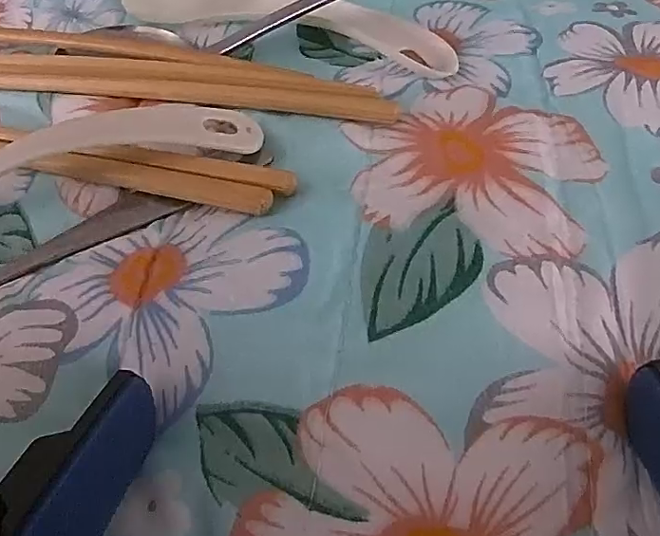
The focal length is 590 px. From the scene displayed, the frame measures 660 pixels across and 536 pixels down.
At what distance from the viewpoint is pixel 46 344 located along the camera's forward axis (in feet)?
0.412

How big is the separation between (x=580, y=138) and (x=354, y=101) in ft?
0.212

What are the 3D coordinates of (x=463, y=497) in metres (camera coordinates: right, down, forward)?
(0.022, 0.040, 0.095)

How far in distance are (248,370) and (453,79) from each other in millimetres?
111

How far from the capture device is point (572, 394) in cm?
10.3

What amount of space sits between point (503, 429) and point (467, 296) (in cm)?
3.1

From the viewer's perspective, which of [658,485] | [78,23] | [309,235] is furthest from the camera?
[78,23]

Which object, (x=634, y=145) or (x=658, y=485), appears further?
(x=634, y=145)

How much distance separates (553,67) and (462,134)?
0.150 feet

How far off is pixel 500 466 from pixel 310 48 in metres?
0.156

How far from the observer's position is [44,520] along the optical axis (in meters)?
0.072

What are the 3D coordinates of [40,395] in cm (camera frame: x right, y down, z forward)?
(-6.5, 2.9, 11.8)

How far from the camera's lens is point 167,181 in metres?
0.152

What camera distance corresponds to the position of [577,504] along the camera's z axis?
8.9cm

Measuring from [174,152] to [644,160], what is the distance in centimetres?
12.8

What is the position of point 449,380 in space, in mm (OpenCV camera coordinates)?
(23, 22, 110)

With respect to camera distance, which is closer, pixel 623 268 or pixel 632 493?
pixel 632 493

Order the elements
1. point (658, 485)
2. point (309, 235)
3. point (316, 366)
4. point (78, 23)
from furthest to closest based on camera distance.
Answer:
point (78, 23), point (309, 235), point (316, 366), point (658, 485)

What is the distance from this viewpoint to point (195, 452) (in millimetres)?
107

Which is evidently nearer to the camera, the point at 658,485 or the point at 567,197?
the point at 658,485

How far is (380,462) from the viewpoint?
0.333ft

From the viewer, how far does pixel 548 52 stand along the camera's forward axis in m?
0.173

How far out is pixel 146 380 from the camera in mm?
118
